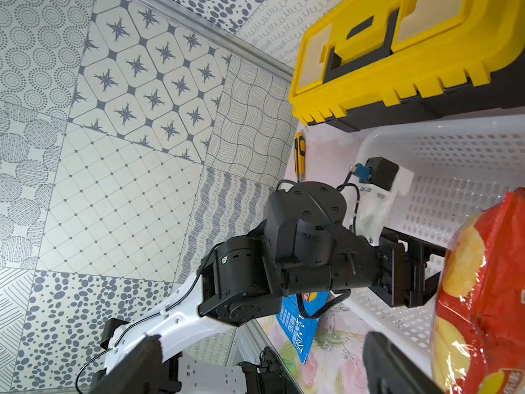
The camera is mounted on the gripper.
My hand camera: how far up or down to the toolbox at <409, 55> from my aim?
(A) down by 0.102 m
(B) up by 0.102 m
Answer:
(B) up by 0.102 m
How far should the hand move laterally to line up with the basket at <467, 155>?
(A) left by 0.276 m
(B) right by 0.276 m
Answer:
(B) right by 0.276 m
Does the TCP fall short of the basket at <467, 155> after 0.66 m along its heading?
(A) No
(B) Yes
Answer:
(A) No
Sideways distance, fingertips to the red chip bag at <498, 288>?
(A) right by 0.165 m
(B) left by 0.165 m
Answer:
(A) right by 0.165 m
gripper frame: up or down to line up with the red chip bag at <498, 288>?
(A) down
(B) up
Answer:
(A) down
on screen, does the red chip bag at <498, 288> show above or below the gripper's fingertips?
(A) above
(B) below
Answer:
(A) above
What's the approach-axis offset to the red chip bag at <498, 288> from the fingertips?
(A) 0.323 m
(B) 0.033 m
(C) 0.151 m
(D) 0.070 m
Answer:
(D) 0.070 m
